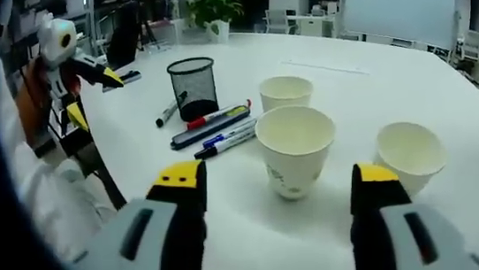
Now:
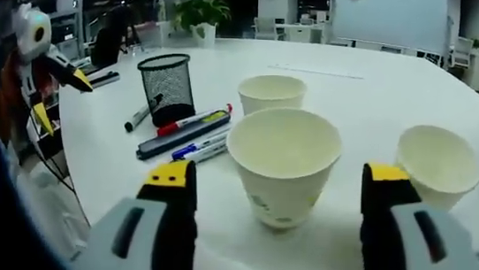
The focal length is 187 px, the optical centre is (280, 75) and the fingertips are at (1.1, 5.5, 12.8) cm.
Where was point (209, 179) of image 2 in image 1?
[236, 161]
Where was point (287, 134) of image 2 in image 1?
[297, 125]
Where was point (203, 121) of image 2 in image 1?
[227, 115]
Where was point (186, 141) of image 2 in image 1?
[214, 132]
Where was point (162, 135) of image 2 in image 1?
[191, 128]
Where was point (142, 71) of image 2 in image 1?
[171, 74]
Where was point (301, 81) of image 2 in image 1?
[309, 83]
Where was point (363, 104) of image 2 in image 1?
[366, 100]
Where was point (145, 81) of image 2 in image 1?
[174, 82]
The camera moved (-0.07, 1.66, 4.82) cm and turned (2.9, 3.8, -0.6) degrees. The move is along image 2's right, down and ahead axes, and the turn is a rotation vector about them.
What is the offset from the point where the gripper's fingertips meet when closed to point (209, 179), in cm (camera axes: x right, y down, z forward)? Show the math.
In image 1: (236, 161)
Lens distortion: too large to triangulate
Estimated depth: about 16.2 cm
Right of the camera: about -7.3 cm
Down from the camera: about 10.7 cm
Offset = (right, down, depth) - fingertips = (-7.3, 10.7, 16.2) - (1.1, 5.5, 12.8) = (-8.4, 5.2, 3.4) cm
Between the fingers? no
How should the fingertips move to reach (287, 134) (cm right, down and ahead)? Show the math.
In image 1: (297, 125)
Lens distortion: small
Without the rotation = (297, 125) rotated by (-2.9, -3.8, 0.6) degrees = (284, 135)
Parallax in x = 284 - 287 = -3 px, too small to triangulate
Estimated depth: about 14.4 cm
Right of the camera: about 0.6 cm
Down from the camera: about 4.7 cm
Offset = (right, down, depth) - fingertips = (0.6, 4.7, 14.4) - (1.1, 5.5, 12.8) = (-0.5, -0.8, 1.6) cm
Between the fingers? no
